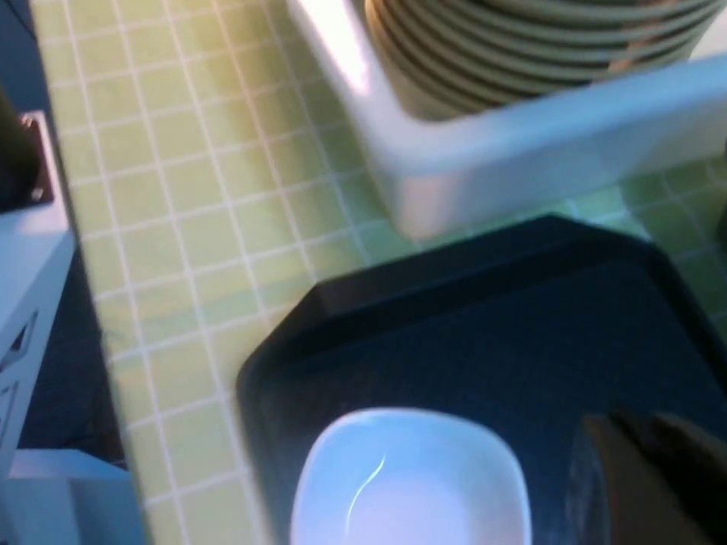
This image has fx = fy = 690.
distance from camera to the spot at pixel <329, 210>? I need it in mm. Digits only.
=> 499
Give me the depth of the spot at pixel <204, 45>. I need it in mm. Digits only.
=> 566
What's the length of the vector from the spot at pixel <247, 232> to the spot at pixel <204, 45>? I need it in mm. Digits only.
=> 180
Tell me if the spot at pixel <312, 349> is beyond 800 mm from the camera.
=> No.
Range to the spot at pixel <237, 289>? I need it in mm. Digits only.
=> 468
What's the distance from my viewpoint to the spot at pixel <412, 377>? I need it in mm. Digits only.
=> 439
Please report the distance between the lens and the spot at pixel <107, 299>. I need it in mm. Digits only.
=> 462
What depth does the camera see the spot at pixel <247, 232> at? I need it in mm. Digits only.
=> 489
